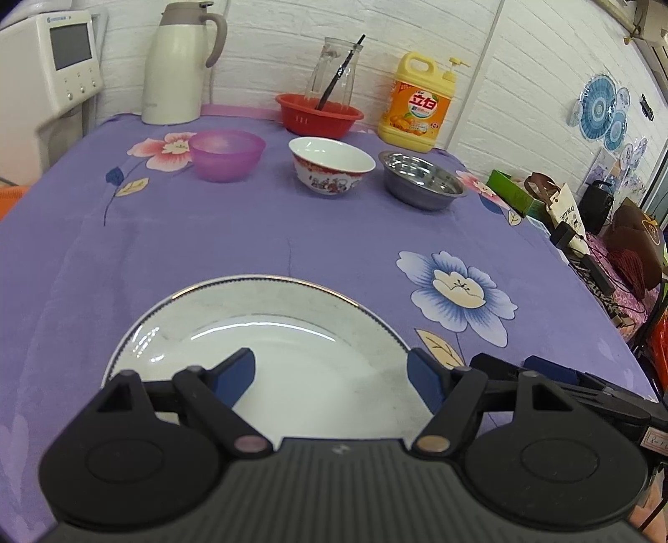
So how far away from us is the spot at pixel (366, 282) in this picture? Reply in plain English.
The z-distance from the camera to the spot at pixel (366, 282) is 28.6 cm.
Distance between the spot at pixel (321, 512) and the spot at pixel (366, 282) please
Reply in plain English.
Measured in 3D, the distance from the spot at pixel (321, 512) to the spot at pixel (366, 282) is 24.8 cm.
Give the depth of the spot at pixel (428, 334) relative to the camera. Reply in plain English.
The camera is separated from the spot at pixel (428, 334) by 25.8 cm.
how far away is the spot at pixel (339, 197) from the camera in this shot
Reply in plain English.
The spot at pixel (339, 197) is at a depth of 39.8 cm.
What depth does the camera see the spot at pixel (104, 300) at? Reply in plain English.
The camera depth at the spot at pixel (104, 300) is 18.6 cm.
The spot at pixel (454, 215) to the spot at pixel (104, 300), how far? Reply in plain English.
The Euclidean distance from the spot at pixel (454, 215) to the spot at pixel (104, 300) measures 46.4 cm.
